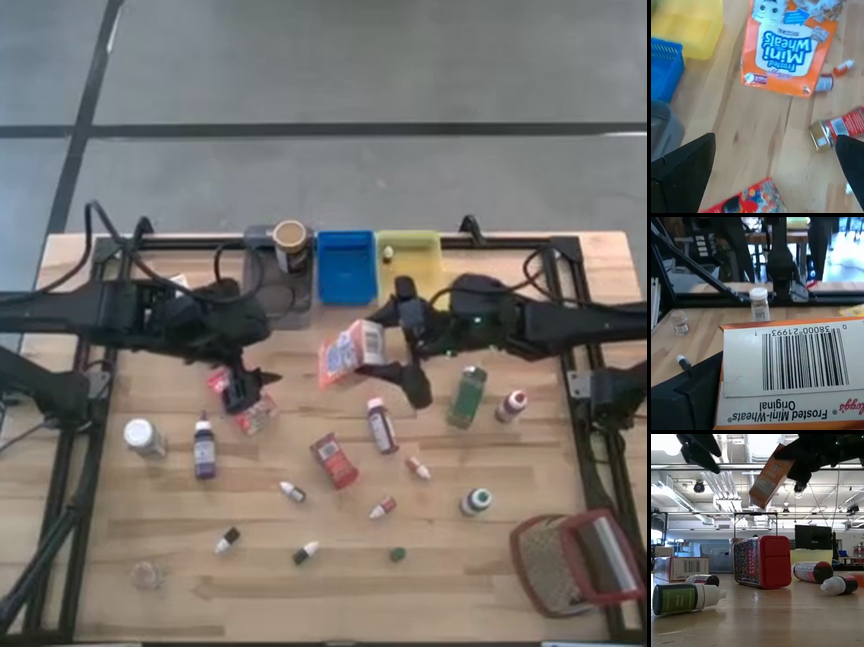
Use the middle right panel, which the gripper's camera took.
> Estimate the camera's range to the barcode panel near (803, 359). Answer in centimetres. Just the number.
7.3
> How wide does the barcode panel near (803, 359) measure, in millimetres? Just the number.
20
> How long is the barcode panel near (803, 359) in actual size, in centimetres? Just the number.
3.1
